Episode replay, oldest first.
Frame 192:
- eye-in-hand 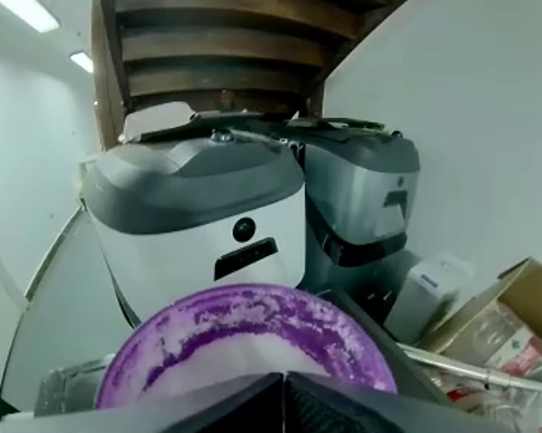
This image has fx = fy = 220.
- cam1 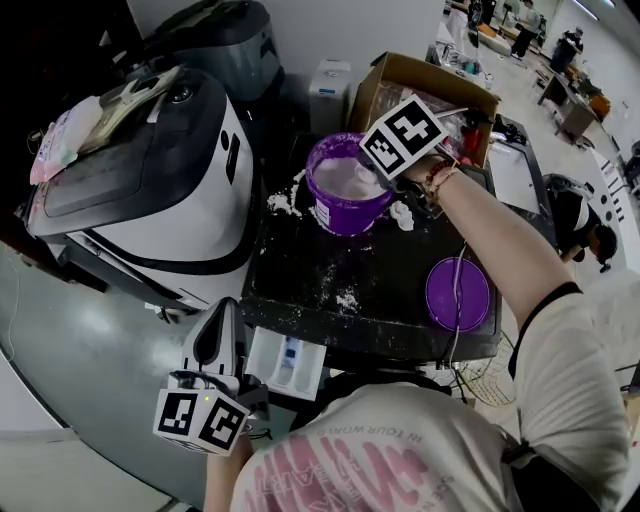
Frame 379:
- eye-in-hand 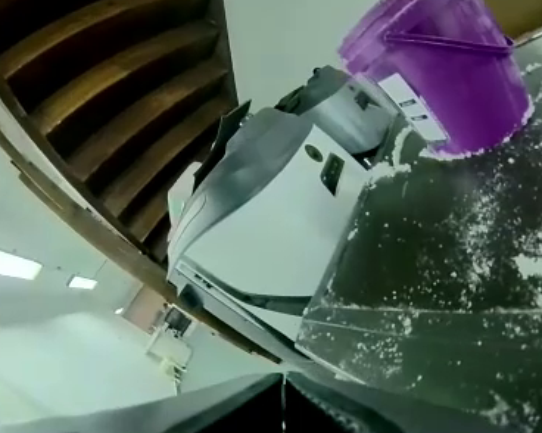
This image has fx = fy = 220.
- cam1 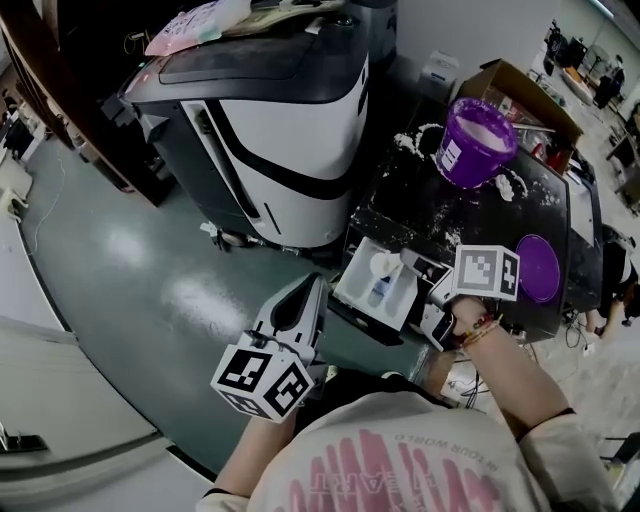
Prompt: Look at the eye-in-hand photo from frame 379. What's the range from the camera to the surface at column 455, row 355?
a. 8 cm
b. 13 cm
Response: a.

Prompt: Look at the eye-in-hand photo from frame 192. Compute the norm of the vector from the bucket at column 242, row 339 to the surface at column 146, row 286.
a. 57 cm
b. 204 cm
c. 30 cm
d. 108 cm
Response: c.

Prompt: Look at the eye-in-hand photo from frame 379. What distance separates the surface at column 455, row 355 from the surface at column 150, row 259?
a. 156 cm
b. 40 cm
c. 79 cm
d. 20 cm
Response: a.

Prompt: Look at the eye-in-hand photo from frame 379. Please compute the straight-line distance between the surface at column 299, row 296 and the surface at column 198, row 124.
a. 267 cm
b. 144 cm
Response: b.

